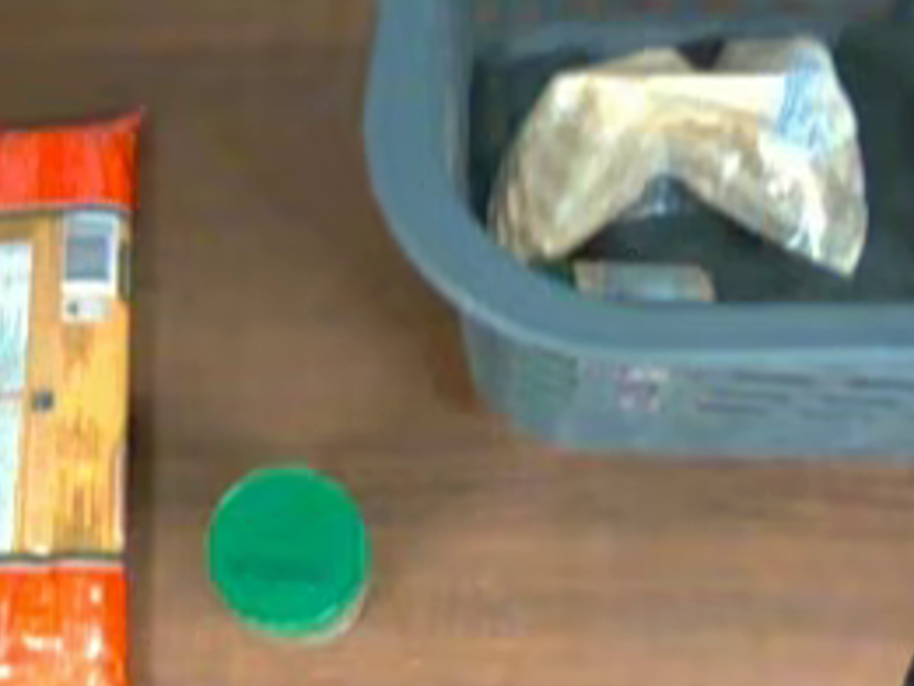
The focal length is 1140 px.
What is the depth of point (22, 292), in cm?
56.9
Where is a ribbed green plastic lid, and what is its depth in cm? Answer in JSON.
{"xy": [288, 544], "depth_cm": 46.2}
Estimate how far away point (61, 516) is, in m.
0.53
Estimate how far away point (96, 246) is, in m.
0.58
